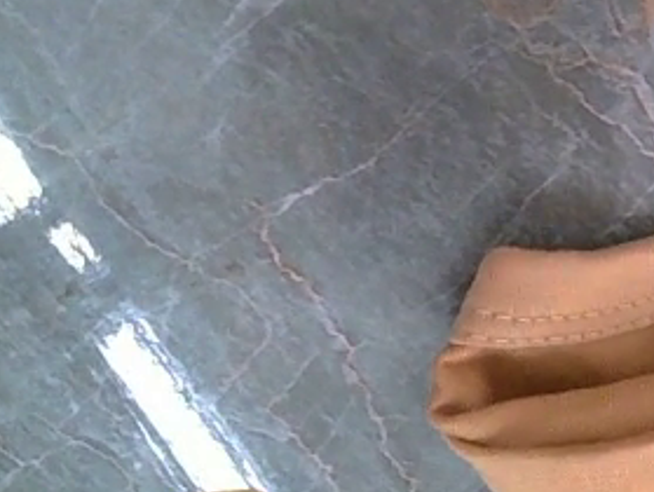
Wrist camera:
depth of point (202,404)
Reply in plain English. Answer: The camera is 14.7 centimeters from point (202,404).
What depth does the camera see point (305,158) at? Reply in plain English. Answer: Maybe 13.1 centimeters.
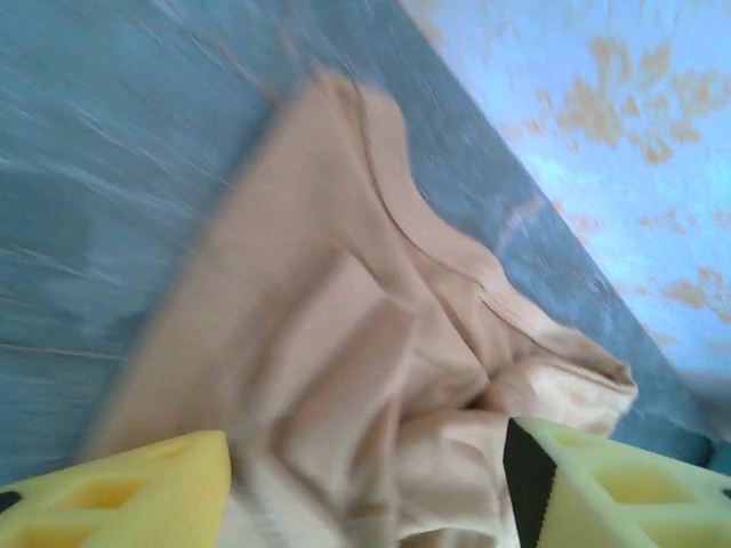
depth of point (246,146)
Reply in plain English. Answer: The camera is 10.5 centimeters from point (246,146).
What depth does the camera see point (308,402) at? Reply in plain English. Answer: Maybe 11.3 centimeters.
